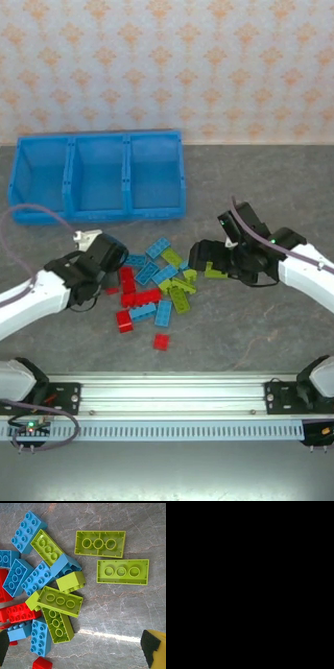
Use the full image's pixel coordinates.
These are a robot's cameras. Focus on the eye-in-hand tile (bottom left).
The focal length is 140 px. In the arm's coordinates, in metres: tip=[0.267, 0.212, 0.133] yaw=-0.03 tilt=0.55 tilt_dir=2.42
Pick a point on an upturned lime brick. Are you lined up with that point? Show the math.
Upturned lime brick: pixel (57, 625)
Where the gripper would land: (108, 600)
Error right in the picture ≈ -0.076 m
Error up in the picture ≈ -0.044 m
Picture right, in the arm's axes = (cos(yaw), sin(yaw)) = (cos(-0.03), sin(-0.03)) = (1.000, -0.030)
Picture up, in the arm's axes = (-sin(yaw), cos(yaw)) = (0.030, 1.000)
Move = error right × picture right + error up × picture up = -0.076 × (1.000, -0.030) + (-0.044) × (0.030, 1.000) = (-0.077, -0.042) m
Target = tip + move = (0.267, 0.212) + (-0.077, -0.042) = (0.190, 0.170) m
Length of the move = √((-0.077)² + (-0.042)²) = 0.088 m
Lined up (within 0.02 m)? 0.088 ≥ 0.02, so no
